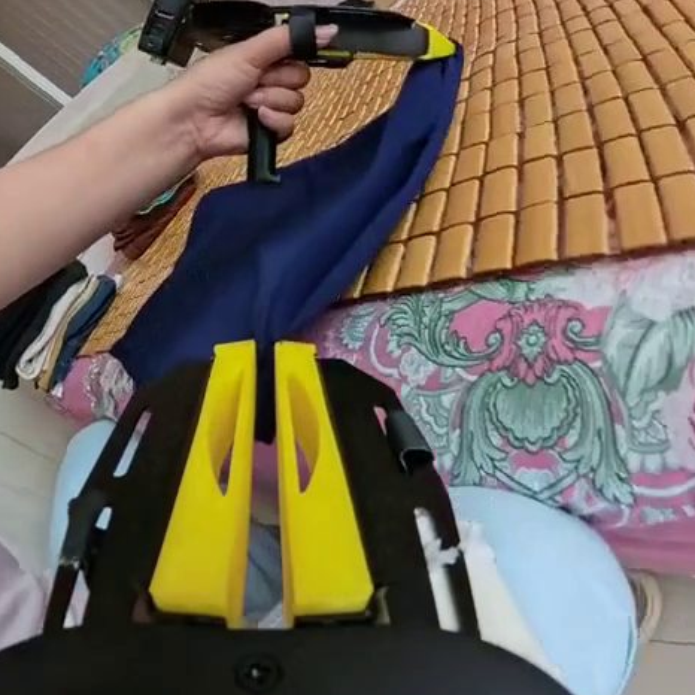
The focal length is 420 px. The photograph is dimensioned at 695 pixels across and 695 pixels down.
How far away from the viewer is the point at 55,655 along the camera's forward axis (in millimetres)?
37

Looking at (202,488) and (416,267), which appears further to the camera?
(416,267)

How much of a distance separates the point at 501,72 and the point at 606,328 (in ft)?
0.911

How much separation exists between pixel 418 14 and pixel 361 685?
0.881m

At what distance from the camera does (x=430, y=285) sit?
252mm

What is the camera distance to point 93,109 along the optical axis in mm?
1274

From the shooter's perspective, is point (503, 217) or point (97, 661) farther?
point (503, 217)

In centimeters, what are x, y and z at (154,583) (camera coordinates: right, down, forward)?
(-2.9, 3.8, 5.5)

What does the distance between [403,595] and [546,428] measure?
0.143 m

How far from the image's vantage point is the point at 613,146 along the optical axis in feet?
0.672

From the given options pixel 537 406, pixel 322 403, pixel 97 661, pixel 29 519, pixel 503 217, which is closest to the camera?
pixel 97 661

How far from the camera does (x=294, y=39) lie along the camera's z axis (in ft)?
0.819

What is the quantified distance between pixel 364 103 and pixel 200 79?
0.332 m

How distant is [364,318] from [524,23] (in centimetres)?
37.6

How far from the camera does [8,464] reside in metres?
1.123

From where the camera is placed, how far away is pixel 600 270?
0.185 m

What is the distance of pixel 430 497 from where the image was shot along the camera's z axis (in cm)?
7.7

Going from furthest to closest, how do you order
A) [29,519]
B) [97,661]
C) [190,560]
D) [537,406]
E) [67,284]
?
1. [29,519]
2. [67,284]
3. [537,406]
4. [190,560]
5. [97,661]

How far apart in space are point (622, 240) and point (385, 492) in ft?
0.593

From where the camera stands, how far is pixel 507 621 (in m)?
0.061

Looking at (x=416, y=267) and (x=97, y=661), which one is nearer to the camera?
(x=97, y=661)

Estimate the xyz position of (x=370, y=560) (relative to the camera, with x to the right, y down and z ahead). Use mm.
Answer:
(5, 35, 65)

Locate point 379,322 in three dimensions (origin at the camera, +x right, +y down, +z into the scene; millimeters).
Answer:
(21, -15, 266)
